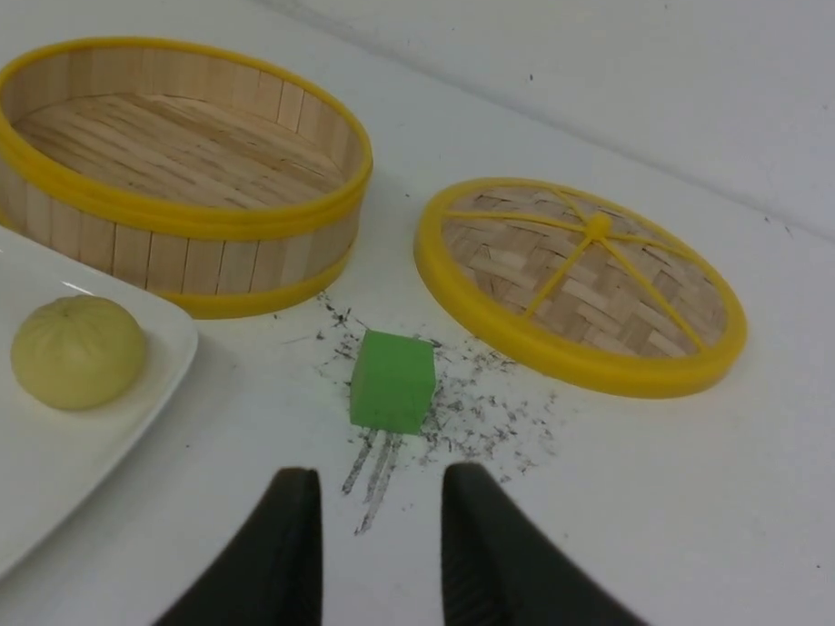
[request] Poking the woven lid so it drifts away from the green cube at pixel <392, 383>: right or left side, as the camera sees it?
A. left
B. right
[reply] A
[request] So that the arms' paths don't cross, which object should the right-hand arm in the image handle, the woven lid or the green cube at pixel <392, 383>?
A. the woven lid
B. the green cube
[reply] A
